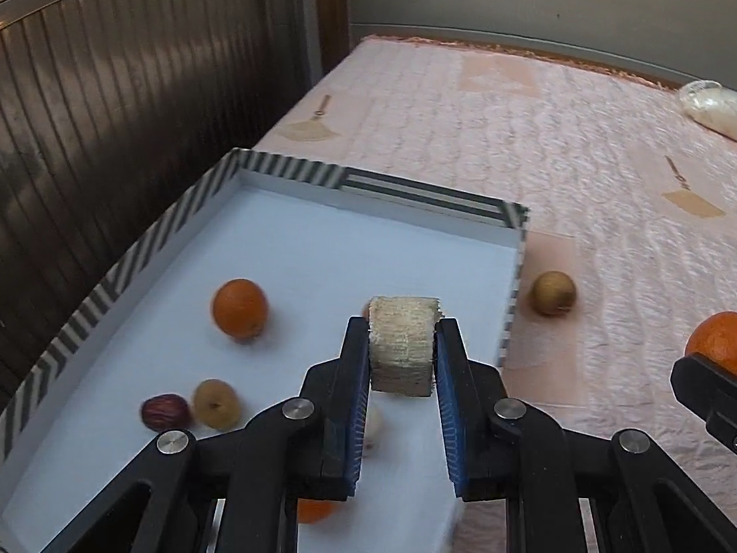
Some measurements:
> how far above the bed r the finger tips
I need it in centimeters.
approx. 8.0 cm
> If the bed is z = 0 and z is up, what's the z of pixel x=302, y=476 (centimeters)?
approx. 11.7 cm
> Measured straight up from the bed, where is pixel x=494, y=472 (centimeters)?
approx. 11.8 cm
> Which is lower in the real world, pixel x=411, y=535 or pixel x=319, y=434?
pixel x=411, y=535
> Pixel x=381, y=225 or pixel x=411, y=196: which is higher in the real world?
pixel x=411, y=196
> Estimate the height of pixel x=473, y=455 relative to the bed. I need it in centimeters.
approx. 11.6 cm
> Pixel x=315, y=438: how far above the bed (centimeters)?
approx. 11.4 cm
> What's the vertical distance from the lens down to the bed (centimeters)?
approx. 19.4 cm
